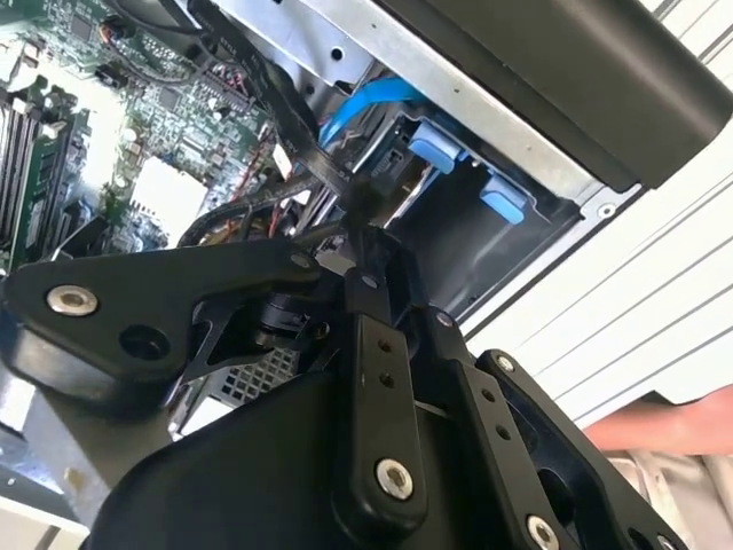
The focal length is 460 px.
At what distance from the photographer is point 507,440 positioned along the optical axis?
8.4 centimetres

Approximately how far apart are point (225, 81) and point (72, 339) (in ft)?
0.824

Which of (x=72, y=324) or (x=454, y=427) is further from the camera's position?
(x=454, y=427)

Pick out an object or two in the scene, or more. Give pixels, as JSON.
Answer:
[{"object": "dark wire plug", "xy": [361, 195]}, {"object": "blue flat cable", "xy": [357, 105]}]

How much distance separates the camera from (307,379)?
85 mm

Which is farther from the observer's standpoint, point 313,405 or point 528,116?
point 528,116

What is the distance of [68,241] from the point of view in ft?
0.970

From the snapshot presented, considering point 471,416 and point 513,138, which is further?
point 513,138

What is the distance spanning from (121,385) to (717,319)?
42.9cm

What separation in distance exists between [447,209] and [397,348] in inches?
7.28

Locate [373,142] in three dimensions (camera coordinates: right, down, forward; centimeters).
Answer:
(0.3, -4.6, 15.9)

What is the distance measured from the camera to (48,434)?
6.5 cm

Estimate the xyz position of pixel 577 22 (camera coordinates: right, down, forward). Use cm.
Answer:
(5.5, -6.5, 11.6)

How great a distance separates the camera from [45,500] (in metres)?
0.335

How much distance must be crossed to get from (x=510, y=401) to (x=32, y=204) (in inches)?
14.21

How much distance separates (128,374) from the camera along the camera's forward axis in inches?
2.54

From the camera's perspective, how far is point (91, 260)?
0.256 ft

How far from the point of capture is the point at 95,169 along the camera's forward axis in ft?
1.069
